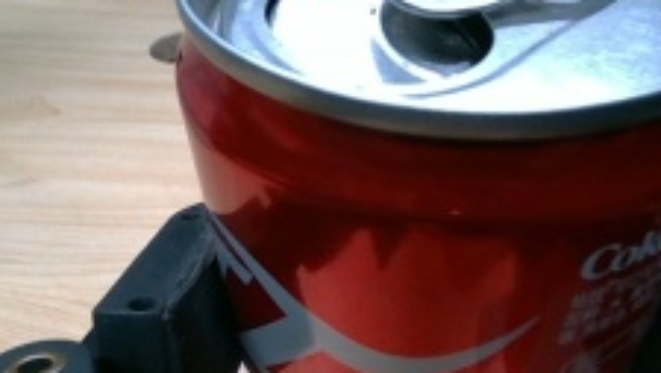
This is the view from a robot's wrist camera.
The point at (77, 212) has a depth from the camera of 293 millimetres.
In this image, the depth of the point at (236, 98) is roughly 60 millimetres.
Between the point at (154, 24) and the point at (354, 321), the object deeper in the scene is the point at (154, 24).
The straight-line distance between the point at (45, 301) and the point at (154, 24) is 258 millimetres.
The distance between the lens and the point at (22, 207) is 299 millimetres.
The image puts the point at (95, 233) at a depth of 281 millimetres.
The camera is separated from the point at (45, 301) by 249 millimetres.
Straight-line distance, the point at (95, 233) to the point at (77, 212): 19 millimetres.
